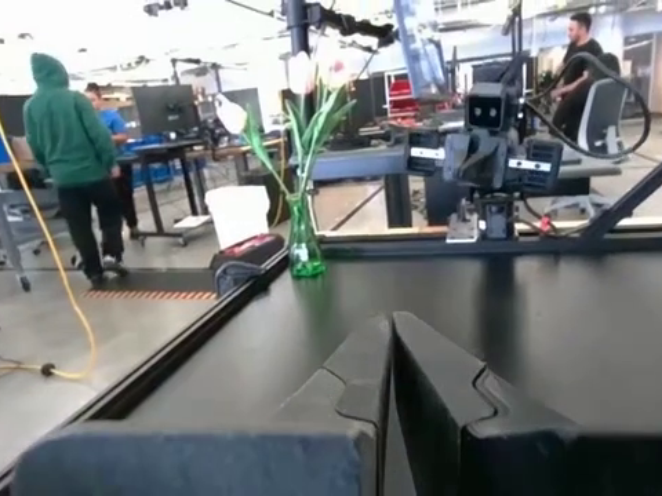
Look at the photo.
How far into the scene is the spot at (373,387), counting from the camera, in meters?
0.068 meters

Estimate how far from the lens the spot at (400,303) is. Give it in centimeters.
58.1 centimeters

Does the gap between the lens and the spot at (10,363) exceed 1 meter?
yes

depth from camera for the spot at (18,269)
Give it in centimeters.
368.8 centimeters

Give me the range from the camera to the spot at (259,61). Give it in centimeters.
524.0 centimeters

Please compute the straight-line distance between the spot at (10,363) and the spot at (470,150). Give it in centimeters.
275.4 centimeters

